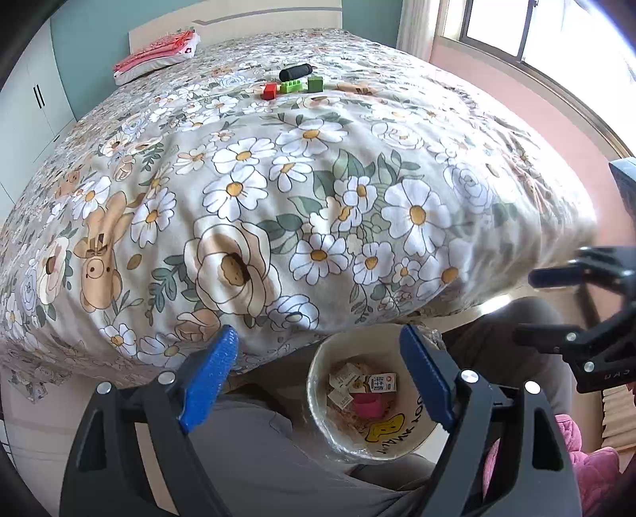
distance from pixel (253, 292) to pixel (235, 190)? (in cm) ~9.7 cm
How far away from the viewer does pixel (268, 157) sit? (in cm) ~23.7 cm
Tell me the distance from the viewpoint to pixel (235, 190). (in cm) ~21.3 cm
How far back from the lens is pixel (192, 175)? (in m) ~0.223 m
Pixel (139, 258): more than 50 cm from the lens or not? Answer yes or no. no
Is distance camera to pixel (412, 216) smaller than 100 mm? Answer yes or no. no
